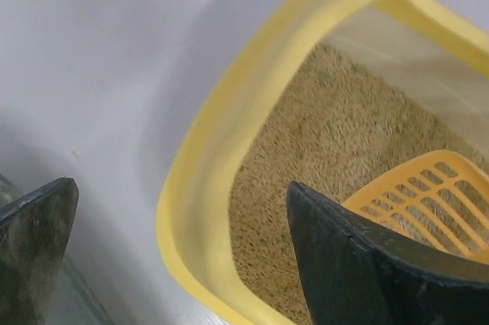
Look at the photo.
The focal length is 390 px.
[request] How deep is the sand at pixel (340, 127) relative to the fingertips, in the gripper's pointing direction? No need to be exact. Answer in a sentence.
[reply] Ignoring sideways offset, the sand at pixel (340, 127) is ahead of the fingertips along the gripper's axis by 6 in.
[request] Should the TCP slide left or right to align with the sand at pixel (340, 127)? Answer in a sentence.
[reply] In the photo, the sand at pixel (340, 127) is found to the right of the gripper.
